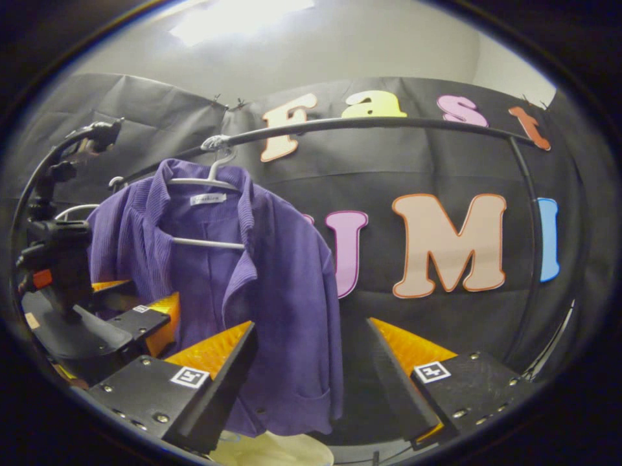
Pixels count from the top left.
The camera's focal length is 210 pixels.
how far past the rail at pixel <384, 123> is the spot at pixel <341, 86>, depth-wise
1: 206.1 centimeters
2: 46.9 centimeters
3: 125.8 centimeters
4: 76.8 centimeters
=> 2
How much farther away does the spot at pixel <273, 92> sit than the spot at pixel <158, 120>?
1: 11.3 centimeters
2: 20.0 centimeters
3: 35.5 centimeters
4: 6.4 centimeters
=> 3
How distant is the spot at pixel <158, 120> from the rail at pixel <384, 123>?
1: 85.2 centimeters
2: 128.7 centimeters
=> 1
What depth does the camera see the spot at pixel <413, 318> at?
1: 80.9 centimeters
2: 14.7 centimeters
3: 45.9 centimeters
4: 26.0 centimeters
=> 3
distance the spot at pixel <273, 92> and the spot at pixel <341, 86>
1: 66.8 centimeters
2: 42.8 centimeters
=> 2
